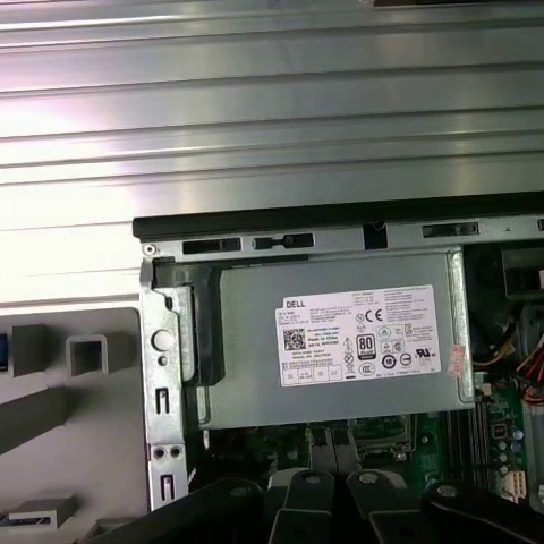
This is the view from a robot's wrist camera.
<question>The white sticker near x=376, y=333: how wide?</question>
<answer>4.2 centimeters.</answer>
<question>Need to know how long the white sticker near x=376, y=333 is before moving on.</question>
<answer>7.6 centimeters.</answer>
